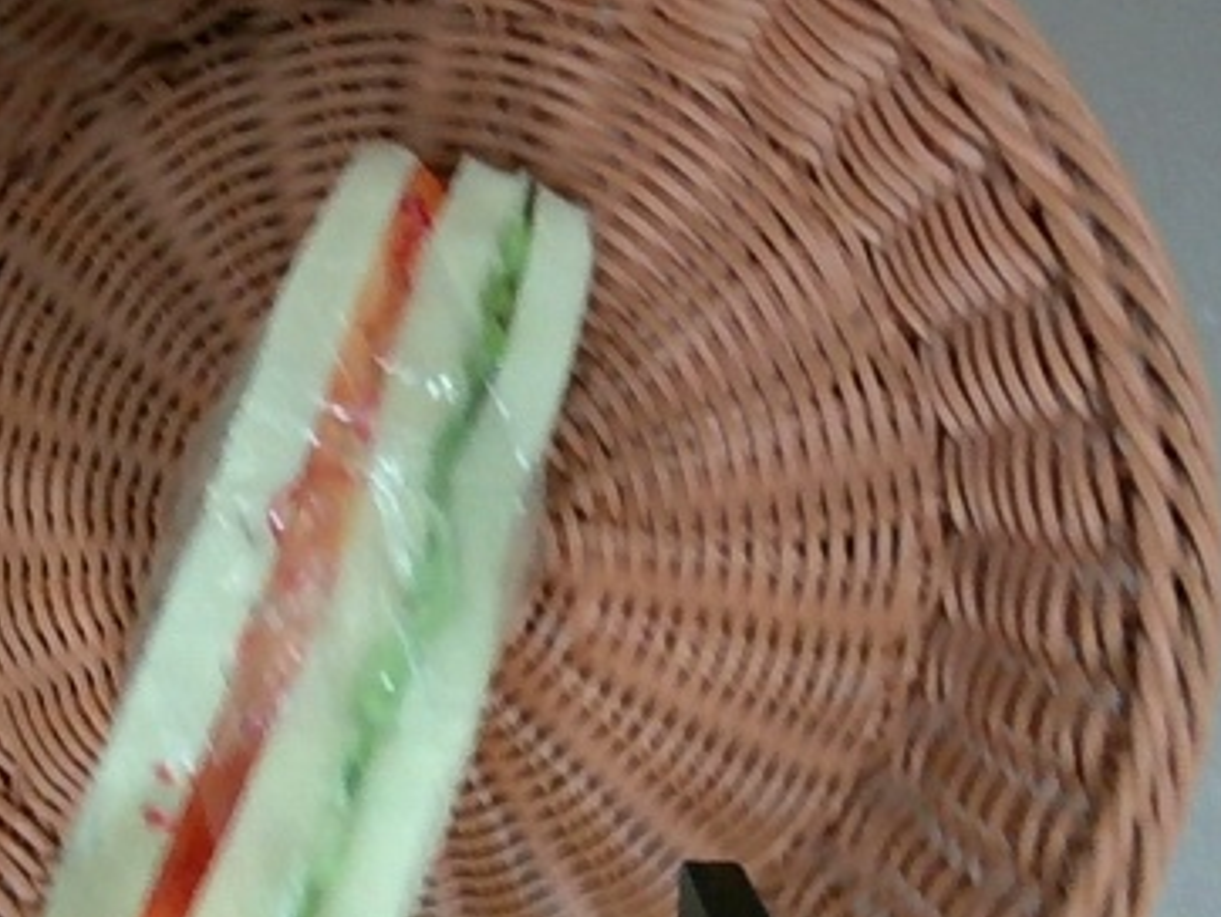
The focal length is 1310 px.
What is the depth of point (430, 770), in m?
0.187
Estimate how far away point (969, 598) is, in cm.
25.1
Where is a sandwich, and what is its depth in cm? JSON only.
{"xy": [268, 800], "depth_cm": 17.4}
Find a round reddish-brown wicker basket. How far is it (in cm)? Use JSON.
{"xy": [875, 625], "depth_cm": 26.1}
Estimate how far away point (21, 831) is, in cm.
29.0
